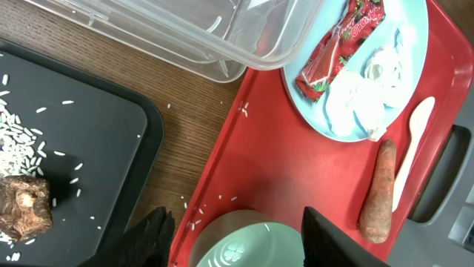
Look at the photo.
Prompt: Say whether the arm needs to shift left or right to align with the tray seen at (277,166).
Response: Right.

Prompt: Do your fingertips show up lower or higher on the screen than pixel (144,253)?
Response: Higher.

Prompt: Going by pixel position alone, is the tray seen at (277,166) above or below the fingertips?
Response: Above.

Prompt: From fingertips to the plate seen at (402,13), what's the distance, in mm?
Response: 283 millimeters.

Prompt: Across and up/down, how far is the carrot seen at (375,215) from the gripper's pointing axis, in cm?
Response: 16.6 centimeters to the right; 14.0 centimeters down.

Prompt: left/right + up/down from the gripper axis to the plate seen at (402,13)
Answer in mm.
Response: 174 millimeters to the right; 76 millimeters up.

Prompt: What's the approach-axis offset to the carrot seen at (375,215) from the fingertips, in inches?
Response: 5.6 inches.

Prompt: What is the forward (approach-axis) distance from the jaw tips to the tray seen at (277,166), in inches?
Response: 5.4 inches.

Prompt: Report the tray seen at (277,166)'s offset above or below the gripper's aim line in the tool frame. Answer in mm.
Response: 66 millimeters down.

